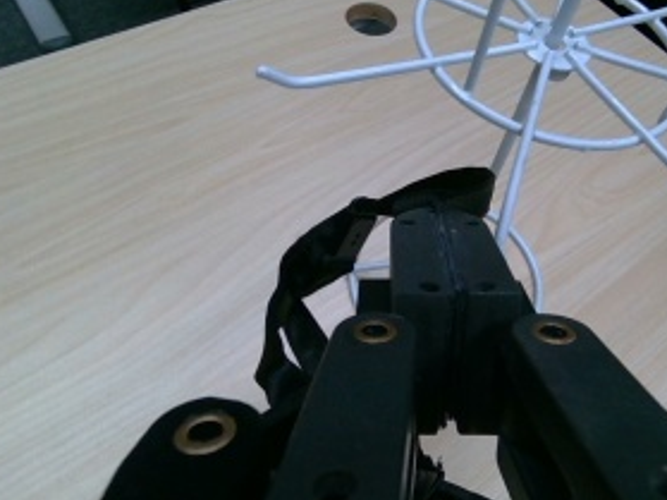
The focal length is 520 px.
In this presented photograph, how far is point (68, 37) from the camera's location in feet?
4.781

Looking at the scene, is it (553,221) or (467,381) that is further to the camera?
(553,221)

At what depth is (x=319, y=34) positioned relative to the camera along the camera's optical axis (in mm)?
479

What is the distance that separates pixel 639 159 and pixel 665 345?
17.6cm

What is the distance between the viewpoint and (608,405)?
0.192 feet

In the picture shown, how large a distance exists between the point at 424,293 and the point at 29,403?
0.298 metres

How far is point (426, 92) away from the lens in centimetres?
45.2

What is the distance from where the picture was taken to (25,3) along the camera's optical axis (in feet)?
4.882

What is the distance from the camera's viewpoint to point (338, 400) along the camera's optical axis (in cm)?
6.4

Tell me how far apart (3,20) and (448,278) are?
70.83 inches

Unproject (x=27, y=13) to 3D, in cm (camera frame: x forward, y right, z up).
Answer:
(147.4, -79.5, 62.2)

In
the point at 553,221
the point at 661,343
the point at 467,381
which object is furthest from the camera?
the point at 553,221

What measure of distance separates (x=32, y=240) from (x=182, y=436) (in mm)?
346

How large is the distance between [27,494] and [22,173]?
21.2 centimetres

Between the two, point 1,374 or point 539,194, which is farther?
point 539,194

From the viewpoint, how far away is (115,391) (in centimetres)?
31.4

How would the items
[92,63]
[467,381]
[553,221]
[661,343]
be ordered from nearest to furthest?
[467,381] → [661,343] → [553,221] → [92,63]

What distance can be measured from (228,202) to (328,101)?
127 mm

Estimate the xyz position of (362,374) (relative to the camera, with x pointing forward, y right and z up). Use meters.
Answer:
(0.068, 0.004, -0.016)

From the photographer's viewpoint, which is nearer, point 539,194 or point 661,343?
point 661,343

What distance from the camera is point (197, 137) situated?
0.411 metres

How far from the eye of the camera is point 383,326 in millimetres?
79

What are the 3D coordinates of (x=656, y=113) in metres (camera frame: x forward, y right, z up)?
(0.457, 0.306, 0.130)
